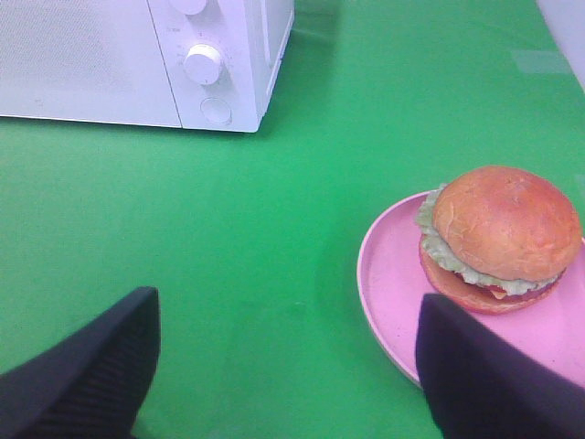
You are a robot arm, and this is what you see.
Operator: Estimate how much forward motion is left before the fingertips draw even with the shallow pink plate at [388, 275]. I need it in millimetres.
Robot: 226
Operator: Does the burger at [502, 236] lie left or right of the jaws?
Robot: right
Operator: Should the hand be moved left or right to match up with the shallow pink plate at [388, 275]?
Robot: right
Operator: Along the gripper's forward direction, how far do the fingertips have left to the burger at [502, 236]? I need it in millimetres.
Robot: 162
